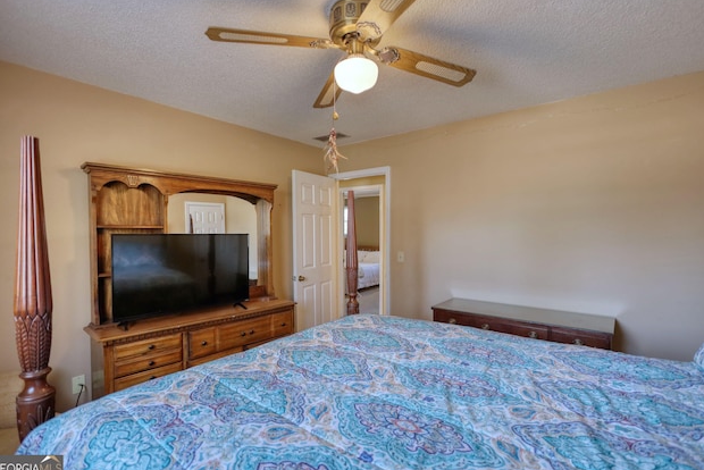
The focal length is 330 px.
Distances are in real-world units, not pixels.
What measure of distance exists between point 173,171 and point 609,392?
10.4 feet

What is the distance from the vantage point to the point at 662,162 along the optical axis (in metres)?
2.35

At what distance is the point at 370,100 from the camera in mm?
2683

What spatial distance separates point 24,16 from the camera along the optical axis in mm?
1638

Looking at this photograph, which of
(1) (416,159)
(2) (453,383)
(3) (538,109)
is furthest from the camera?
(1) (416,159)

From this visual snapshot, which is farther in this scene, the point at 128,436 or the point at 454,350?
the point at 454,350

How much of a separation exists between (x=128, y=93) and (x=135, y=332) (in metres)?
1.78

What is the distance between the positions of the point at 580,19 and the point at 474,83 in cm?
78

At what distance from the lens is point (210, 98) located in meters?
2.63

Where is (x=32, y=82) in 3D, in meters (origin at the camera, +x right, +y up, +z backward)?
(-2.08, 0.99, -2.17)

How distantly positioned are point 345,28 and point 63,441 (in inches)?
70.9

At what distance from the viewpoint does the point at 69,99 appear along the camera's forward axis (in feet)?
7.59

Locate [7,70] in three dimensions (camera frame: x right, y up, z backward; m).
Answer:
(-2.15, 1.03, -2.09)

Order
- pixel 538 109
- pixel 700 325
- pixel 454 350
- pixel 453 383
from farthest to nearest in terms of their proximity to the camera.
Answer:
pixel 538 109
pixel 700 325
pixel 454 350
pixel 453 383

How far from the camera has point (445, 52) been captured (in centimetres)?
199

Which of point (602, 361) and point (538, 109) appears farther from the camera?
point (538, 109)

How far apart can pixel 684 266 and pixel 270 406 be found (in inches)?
113

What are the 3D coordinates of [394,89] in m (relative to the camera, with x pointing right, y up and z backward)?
(0.32, 1.09, -2.47)

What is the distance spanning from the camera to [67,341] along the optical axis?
2.32 metres

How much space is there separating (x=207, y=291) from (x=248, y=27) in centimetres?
200

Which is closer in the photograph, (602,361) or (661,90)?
(602,361)

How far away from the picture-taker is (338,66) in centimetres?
146

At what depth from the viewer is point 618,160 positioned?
8.21ft
